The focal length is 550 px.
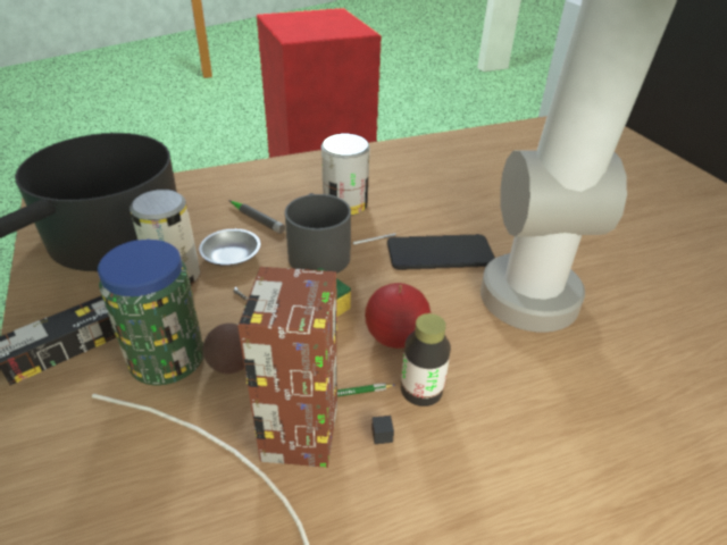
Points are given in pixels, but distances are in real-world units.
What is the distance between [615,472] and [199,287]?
0.538 meters

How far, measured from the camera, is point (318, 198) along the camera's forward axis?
2.587 ft

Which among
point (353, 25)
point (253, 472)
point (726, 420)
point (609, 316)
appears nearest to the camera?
point (253, 472)

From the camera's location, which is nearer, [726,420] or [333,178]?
[726,420]

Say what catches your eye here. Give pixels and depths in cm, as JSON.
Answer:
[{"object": "bowl", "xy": [230, 248], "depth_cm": 80.7}, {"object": "can", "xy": [347, 170], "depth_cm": 83.3}, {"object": "ball", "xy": [224, 349], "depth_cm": 59.2}, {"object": "mug", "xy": [318, 242], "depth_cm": 73.0}]

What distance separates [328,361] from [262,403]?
0.071 m

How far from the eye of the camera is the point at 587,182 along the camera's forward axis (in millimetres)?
583

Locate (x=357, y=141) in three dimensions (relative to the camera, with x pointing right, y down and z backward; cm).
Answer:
(-1.0, -20.2, -85.3)

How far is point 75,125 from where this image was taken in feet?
8.335

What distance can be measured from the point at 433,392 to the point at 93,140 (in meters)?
0.638

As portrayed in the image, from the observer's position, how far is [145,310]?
53.8 centimetres

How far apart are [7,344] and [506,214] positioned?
0.583 metres

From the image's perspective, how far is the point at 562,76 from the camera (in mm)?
536

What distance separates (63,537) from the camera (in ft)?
1.575

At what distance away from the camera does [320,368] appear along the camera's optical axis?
448 millimetres

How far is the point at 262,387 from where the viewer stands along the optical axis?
18.50 inches

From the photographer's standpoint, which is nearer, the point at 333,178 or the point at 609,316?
the point at 609,316

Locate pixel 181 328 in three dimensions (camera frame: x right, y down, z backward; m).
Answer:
(-0.190, 0.059, -0.576)
